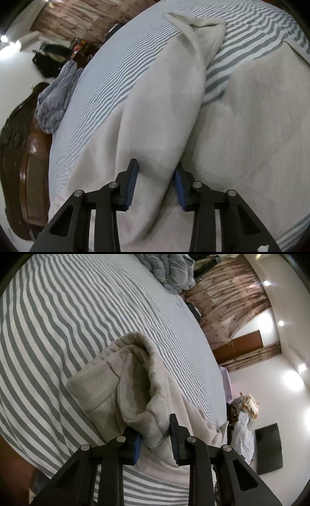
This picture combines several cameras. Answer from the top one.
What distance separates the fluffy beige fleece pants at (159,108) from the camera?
0.125 m from the camera.

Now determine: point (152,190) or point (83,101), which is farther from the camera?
The farther one is point (83,101).

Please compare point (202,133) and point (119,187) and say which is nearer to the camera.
I'd say point (119,187).

